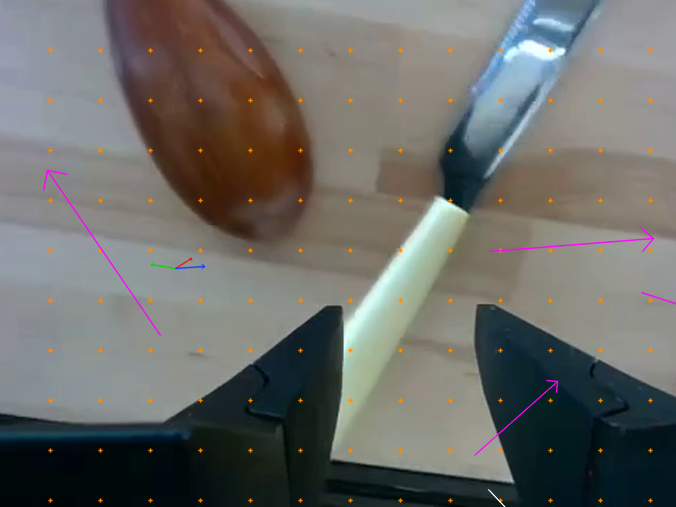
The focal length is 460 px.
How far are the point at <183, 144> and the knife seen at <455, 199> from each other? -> roughly 72mm
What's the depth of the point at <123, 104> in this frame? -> It's 128mm away.
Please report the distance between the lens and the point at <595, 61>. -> About 112mm from the camera.
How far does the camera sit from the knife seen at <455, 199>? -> Roughly 124mm from the viewpoint.
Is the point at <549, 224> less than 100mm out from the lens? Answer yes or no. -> no
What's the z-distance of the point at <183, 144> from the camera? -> Close to 117mm.
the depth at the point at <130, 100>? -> That's 119mm.
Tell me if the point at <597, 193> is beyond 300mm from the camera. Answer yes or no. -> no
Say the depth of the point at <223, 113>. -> Somewhere near 115mm.
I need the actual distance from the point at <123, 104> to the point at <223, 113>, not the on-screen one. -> They're about 33mm apart.
